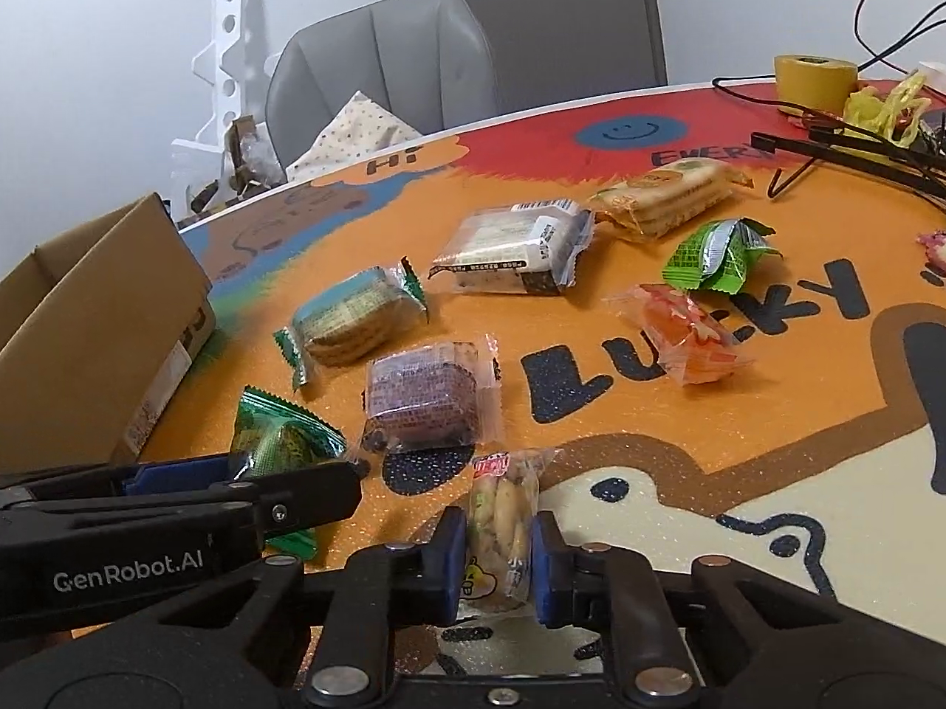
Question: Looking at this picture, how long is the white cracker packet near column 514, row 250 (centimeters)? Roughly is fine. Answer in JSON.
Answer: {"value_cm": 8}

Question: Farther one, the grey chair or the light green packet near column 717, row 258? Answer in JSON.
Answer: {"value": "grey chair"}

Question: Which is farther from the spot the photo was taken from, the teal cracker packet near column 351, row 316 or the purple packet near column 425, row 389? Answer in JSON.
Answer: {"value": "teal cracker packet"}

